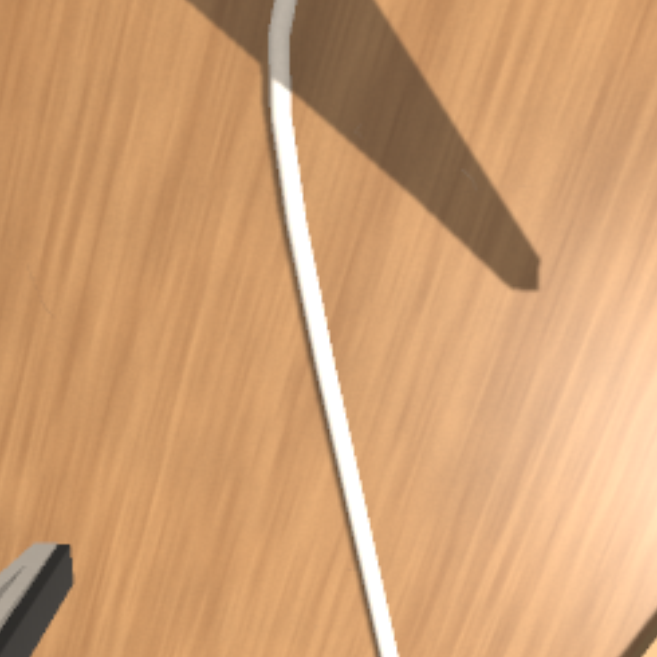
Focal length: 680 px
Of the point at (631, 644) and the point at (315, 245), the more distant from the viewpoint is the point at (631, 644).
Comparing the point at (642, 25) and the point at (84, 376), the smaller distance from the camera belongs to the point at (642, 25).
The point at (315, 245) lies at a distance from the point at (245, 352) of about 2.5 cm.
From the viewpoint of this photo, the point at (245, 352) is 13.4 cm away.
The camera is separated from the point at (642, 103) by 11.3 cm.
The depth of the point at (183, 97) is 12.0 cm.
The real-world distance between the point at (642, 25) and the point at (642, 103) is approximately 1.3 cm.
